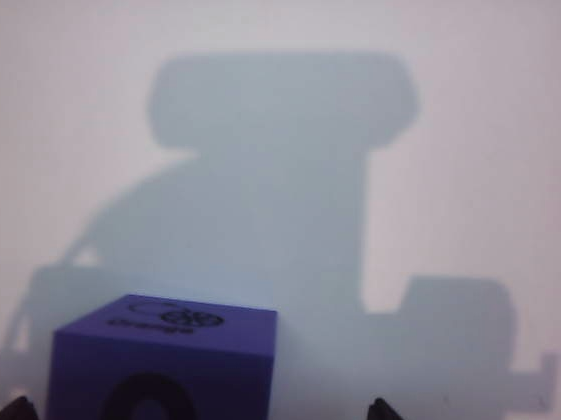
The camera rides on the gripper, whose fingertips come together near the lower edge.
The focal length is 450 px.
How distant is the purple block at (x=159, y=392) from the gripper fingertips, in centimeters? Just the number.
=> 1.2
